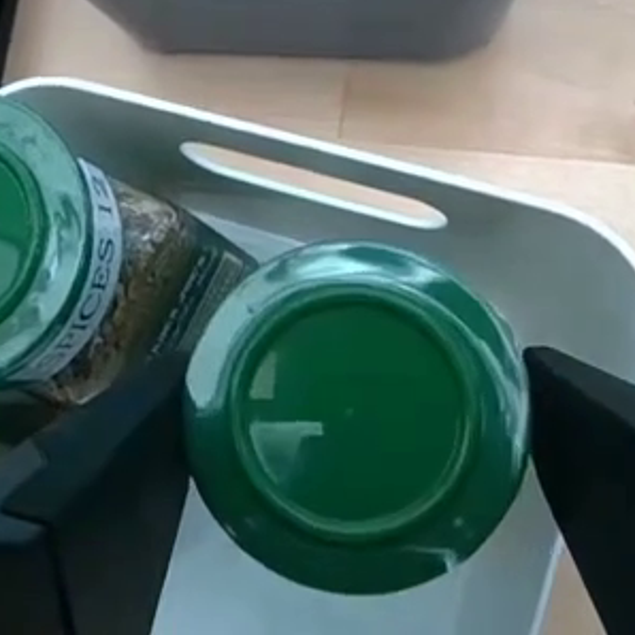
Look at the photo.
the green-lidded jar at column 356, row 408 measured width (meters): 0.04
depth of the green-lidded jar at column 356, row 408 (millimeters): 84
